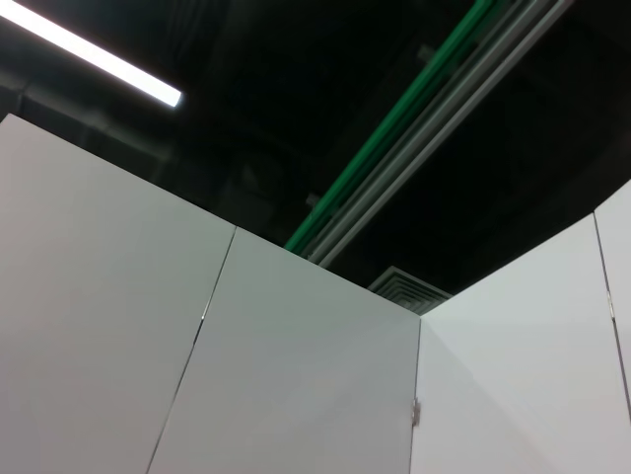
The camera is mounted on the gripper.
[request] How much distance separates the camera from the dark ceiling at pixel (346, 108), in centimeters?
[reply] 258.6 cm
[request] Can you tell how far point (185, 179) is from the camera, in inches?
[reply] 118.5 in
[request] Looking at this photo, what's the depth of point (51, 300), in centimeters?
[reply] 78.6 cm
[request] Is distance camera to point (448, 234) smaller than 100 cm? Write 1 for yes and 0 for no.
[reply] 0
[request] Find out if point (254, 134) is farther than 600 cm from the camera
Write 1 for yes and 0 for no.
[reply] 0
